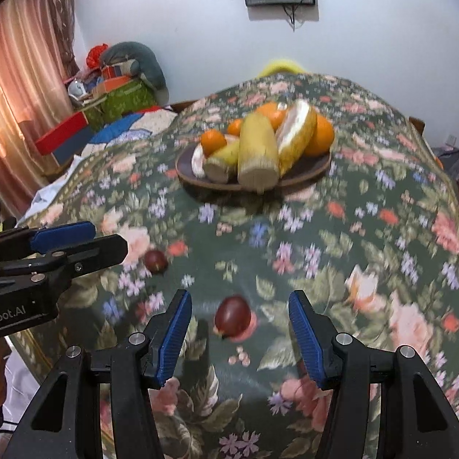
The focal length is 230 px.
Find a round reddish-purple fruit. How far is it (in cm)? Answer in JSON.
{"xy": [234, 312], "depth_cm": 13.4}
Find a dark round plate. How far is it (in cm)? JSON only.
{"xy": [312, 168], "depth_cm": 23.1}
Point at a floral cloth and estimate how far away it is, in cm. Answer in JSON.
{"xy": [379, 245], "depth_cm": 16.6}
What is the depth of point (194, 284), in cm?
16.6
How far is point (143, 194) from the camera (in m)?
0.255
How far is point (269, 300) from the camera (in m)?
0.151
